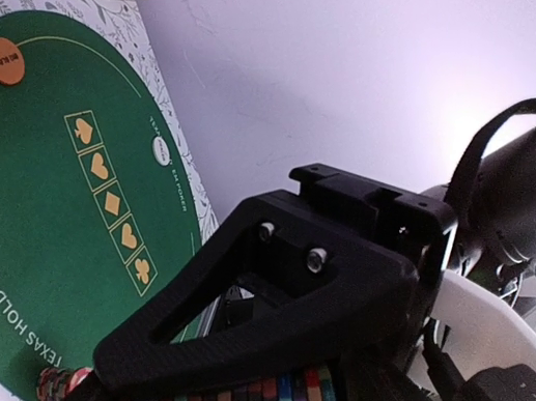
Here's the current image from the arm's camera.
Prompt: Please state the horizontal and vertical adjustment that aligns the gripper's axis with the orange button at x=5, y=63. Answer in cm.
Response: It's 22.2 cm left and 7.4 cm up.

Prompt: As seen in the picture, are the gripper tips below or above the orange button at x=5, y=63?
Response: In the picture, the gripper tips are below the orange button at x=5, y=63.

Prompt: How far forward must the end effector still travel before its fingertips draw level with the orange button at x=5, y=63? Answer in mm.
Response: 220 mm.

